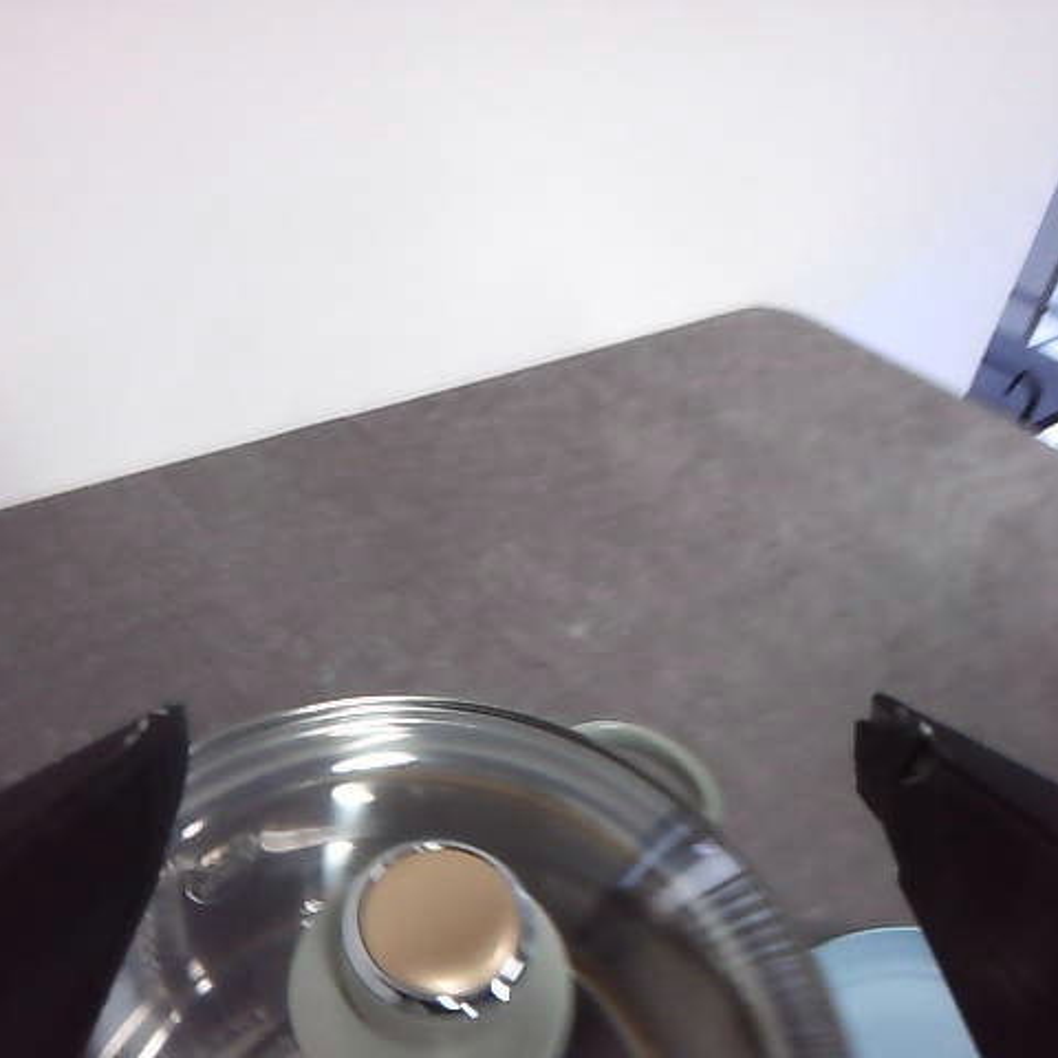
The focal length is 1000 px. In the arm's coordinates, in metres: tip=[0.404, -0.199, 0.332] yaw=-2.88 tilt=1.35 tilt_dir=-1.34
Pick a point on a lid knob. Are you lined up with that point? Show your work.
Lid knob: at (435, 948)
Going straight down, the gripper lands: below the picture
Error right in the picture ≈ -0.010 m
Error up in the picture ≈ 0.049 m
Picture right, in the arm's axes = (cos(yaw), sin(yaw)) = (cos(-2.88), sin(-2.88)) = (-0.966, -0.259)
Picture up, in the arm's axes = (-sin(yaw), cos(yaw)) = (0.259, -0.966)
Move = error right · picture right + error up · picture up = -0.010 · (-0.966, -0.259) + 0.049 · (0.259, -0.966) = (0.022, -0.045) m
New position = tip + move = (0.404, -0.199) + (0.022, -0.045) = (0.426, -0.244) m
Length of the move = √(0.022² + (-0.045)²) = 0.050 m
Lined up (within 0.02 m)? 0.050 ≥ 0.02, so no
